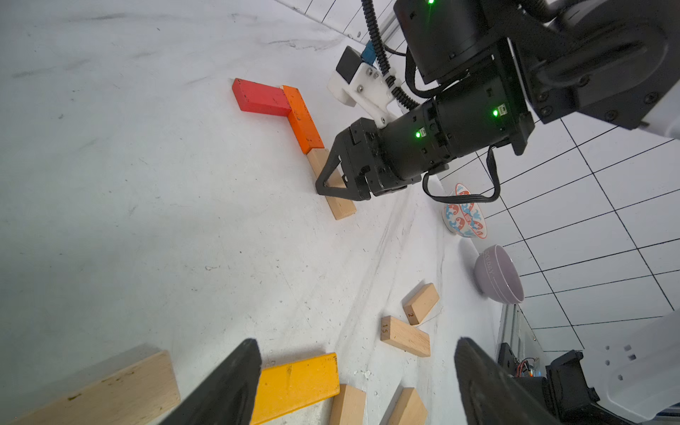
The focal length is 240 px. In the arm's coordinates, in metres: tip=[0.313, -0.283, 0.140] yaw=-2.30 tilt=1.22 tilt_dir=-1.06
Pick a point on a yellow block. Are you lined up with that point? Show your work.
Yellow block: at (294, 385)
Where the gripper would land, going straight down: (236, 370)
Gap right in the image ≈ 0.040 m
Gap up in the image ≈ -0.007 m
Image right, in the arm's axes = (cos(yaw), sin(yaw)) = (cos(-2.30), sin(-2.30)) = (-0.666, -0.746)
Image up, in the arm's axes = (-sin(yaw), cos(yaw)) = (0.746, -0.666)
Move = gap right × image right + gap up × image up = 0.040 × (-0.666, -0.746) + (-0.007) × (0.746, -0.666) = (-0.032, -0.025) m
Target = tip + move = (0.313, -0.283) + (-0.032, -0.025) = (0.281, -0.308) m
Distance to move = √((-0.032)² + (-0.025)²) = 0.041 m
Lined up (within 0.02 m)? 0.041 ≥ 0.02, so no
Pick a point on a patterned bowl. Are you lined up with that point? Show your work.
Patterned bowl: at (464, 220)
Where the gripper would land, going straight down: (236, 370)
Gap right in the image ≈ 0.358 m
Gap up in the image ≈ 0.251 m
Image right, in the arm's axes = (cos(yaw), sin(yaw)) = (cos(-2.30), sin(-2.30)) = (-0.666, -0.746)
Image up, in the arm's axes = (-sin(yaw), cos(yaw)) = (0.746, -0.666)
Move = gap right × image right + gap up × image up = 0.358 × (-0.666, -0.746) + 0.251 × (0.746, -0.666) = (-0.051, -0.434) m
Target = tip + move = (0.313, -0.283) + (-0.051, -0.434) = (0.262, -0.717) m
Distance to move = √((-0.051)² + (-0.434)²) = 0.437 m
Lined up (within 0.02 m)? 0.437 ≥ 0.02, so no
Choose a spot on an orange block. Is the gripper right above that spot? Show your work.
Orange block: at (301, 121)
Where the gripper would land, going straight down: (236, 370)
Gap right in the image ≈ 0.004 m
Gap up in the image ≈ 0.253 m
Image right, in the arm's axes = (cos(yaw), sin(yaw)) = (cos(-2.30), sin(-2.30)) = (-0.666, -0.746)
Image up, in the arm's axes = (-sin(yaw), cos(yaw)) = (0.746, -0.666)
Move = gap right × image right + gap up × image up = 0.004 × (-0.666, -0.746) + 0.253 × (0.746, -0.666) = (0.186, -0.171) m
Target = tip + move = (0.313, -0.283) + (0.186, -0.171) = (0.499, -0.454) m
Distance to move = √(0.186² + (-0.171)²) = 0.253 m
Lined up (within 0.02 m)? 0.253 ≥ 0.02, so no
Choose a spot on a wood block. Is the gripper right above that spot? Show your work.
Wood block: at (400, 334)
Where the gripper would land, going straight down: (236, 370)
Gap right in the image ≈ 0.172 m
Gap up in the image ≈ 0.041 m
Image right, in the arm's axes = (cos(yaw), sin(yaw)) = (cos(-2.30), sin(-2.30)) = (-0.666, -0.746)
Image up, in the arm's axes = (-sin(yaw), cos(yaw)) = (0.746, -0.666)
Move = gap right × image right + gap up × image up = 0.172 × (-0.666, -0.746) + 0.041 × (0.746, -0.666) = (-0.084, -0.156) m
Target = tip + move = (0.313, -0.283) + (-0.084, -0.156) = (0.229, -0.439) m
Distance to move = √((-0.084)² + (-0.156)²) = 0.177 m
Lined up (within 0.02 m)? 0.177 ≥ 0.02, so no
